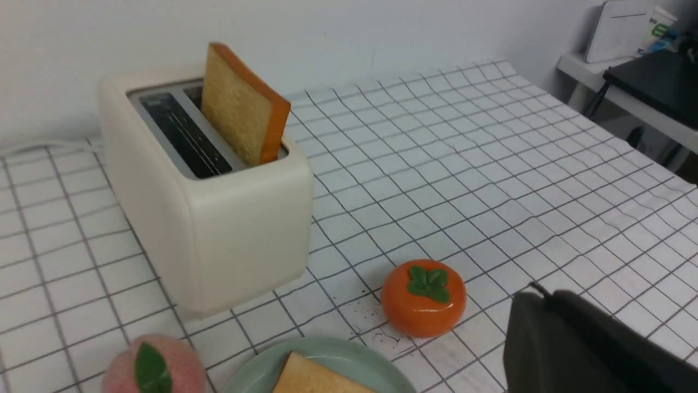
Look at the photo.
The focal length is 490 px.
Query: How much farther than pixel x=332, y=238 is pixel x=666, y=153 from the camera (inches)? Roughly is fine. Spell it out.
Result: Twenty-one inches.
